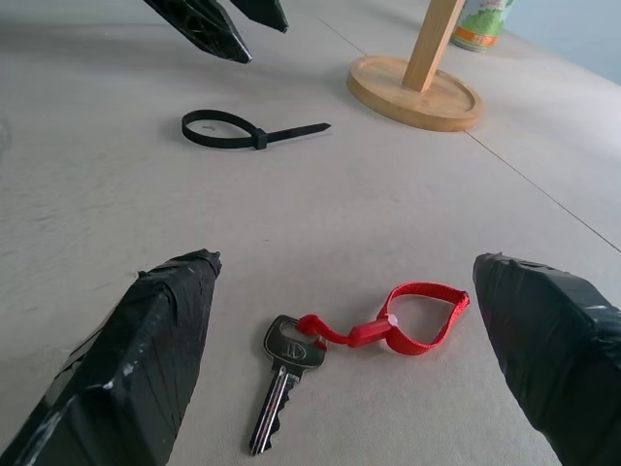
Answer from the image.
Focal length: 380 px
From the lens, the red keychain at <374, 332> is about 147 mm away.
In camera coordinates, the spot at <217, 113> has a depth of 252 mm.
The spot at <78, 192> and the spot at <114, 265> differ in depth, and the closer of them is the spot at <114, 265>.
Along the camera's viewing axis, the spot at <323, 245> is 193 mm out.
The z-distance from the camera to the spot at <268, 233> is 187 mm.
